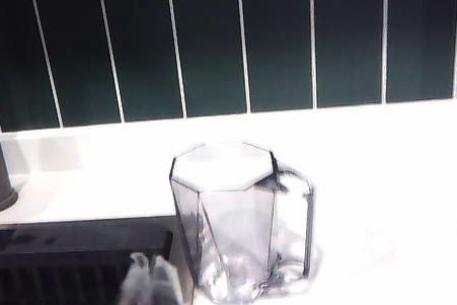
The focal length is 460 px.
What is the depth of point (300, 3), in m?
0.505
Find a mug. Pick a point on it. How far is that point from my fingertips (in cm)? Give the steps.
Where the fingertips would meet: pixel (150, 275), depth ≈ 9.6 cm
Mug: pixel (232, 219), depth ≈ 31.5 cm
Forward = object depth - fingertip depth = 31.5 - 9.6 = 21.9 cm
Right of the fingertips ≈ 3.6 cm
Down from the fingertips ≈ 4.7 cm
Distance = √(forward² + right² + down²) = √(21.9² + 3.6² + 4.7²) = 22.7 cm
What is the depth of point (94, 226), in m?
0.448
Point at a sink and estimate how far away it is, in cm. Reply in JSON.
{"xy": [14, 279], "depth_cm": 43.6}
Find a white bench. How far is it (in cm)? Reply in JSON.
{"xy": [411, 199], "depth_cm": 44.8}
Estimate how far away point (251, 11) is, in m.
0.512
